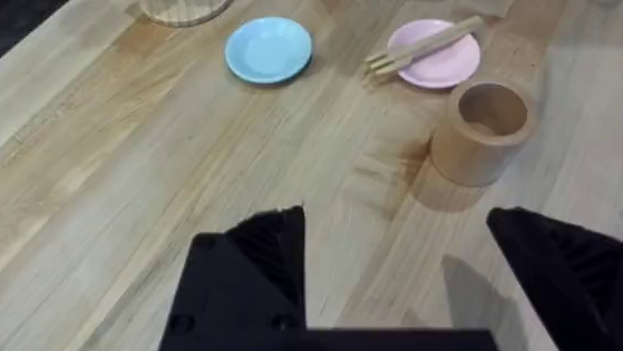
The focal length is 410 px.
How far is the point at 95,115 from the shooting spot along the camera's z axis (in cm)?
36.0

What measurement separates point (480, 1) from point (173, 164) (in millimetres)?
330

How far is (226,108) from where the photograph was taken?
356 millimetres

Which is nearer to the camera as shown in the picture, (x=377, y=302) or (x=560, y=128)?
(x=377, y=302)

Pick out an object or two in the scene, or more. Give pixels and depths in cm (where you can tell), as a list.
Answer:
- tan container [485, 127]
- light blue plate [270, 49]: 38.1 cm

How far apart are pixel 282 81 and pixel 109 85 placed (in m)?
0.161

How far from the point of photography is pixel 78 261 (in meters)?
0.295

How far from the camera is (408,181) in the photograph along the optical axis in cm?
31.5

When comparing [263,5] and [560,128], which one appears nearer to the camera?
[560,128]

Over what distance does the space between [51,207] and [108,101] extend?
0.107 m

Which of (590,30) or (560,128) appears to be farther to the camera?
(590,30)

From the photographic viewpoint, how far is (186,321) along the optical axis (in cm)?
11.7

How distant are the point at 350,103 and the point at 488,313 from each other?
7.66 inches

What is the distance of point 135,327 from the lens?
0.271 m

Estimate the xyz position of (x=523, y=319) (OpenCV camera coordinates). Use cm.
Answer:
(13.7, 9.3, 26.3)

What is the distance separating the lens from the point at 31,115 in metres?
0.363

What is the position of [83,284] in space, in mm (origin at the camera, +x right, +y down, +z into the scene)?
(-164, 78, 286)

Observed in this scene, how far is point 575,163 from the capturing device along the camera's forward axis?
315 mm
